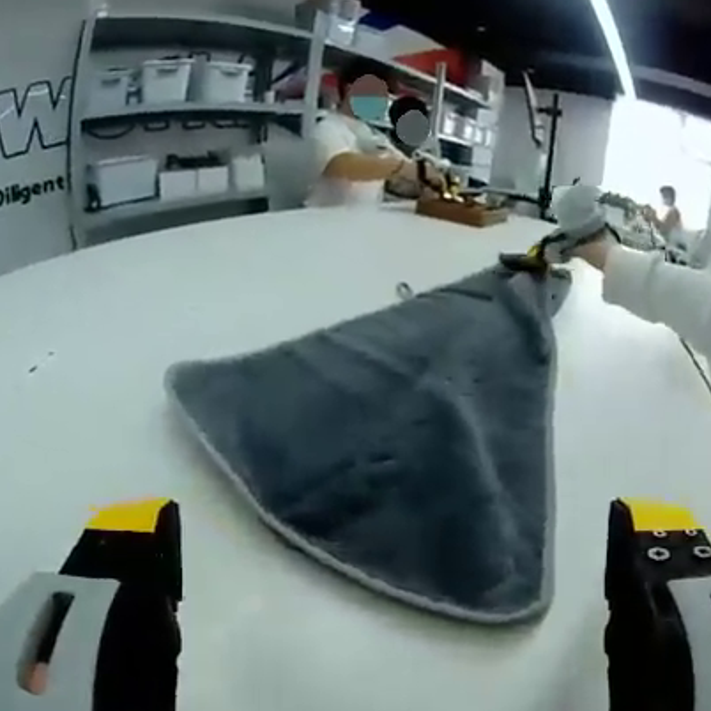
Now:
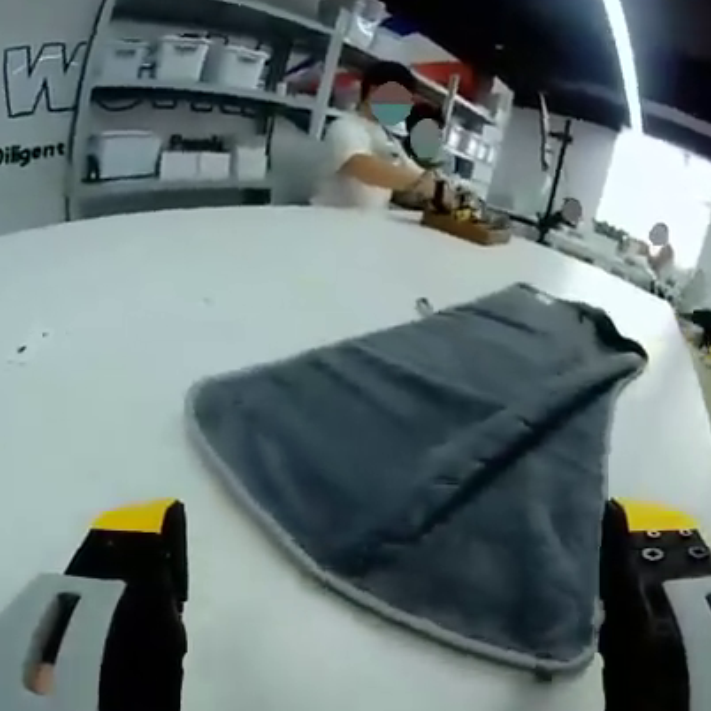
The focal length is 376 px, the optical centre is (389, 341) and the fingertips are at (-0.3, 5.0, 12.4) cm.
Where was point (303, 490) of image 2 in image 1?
[275, 465]
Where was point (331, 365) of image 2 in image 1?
[299, 353]
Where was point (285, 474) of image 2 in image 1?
[253, 451]
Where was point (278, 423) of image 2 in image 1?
[247, 408]
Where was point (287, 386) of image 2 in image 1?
[254, 377]
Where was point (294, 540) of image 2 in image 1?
[268, 510]
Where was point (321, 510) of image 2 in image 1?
[291, 482]
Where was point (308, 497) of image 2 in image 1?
[280, 471]
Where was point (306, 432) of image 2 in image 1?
[272, 413]
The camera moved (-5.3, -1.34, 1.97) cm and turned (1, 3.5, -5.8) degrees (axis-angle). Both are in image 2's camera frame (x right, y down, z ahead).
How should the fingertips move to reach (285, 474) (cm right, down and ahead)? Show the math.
In image 1: (253, 451)
Lens distortion: too large to triangulate
Depth ≈ 20.7 cm
Right of the camera ≈ -6.2 cm
Down from the camera ≈ 7.9 cm
From the fingertips = (right, down, depth) − fingertips = (-6.2, 7.9, 20.7) − (-0.3, 5.0, 12.4) = (-5.9, 2.9, 8.3) cm
Is that point where the fingertips would close? no
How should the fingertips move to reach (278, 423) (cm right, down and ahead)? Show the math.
In image 1: (247, 408)
Lens distortion: small
Without the rotation = (247, 408) rotated by (-1, -3.5, 5.8) degrees = (213, 400)
Shift in x = 213 − 278 = -65 px
Pixels from centre = 213 − 389 = -176 px
Depth = (focal length × move right − pixels from centre × move ahead) / shift = (376 × (-5.3) − (-176) × 1.97) / (-65) = (-1992.8 − (-346.72)) / (-65) = -1646.08 / (-65) = 25.3 cm
Right of the camera ≈ -7.8 cm
Down from the camera ≈ 5.8 cm
From the fingertips = (right, down, depth) − fingertips = (-7.8, 5.8, 25.3) − (-0.3, 5.0, 12.4) = (-7.5, 0.8, 12.9) cm
Is that point where the fingertips would close? no
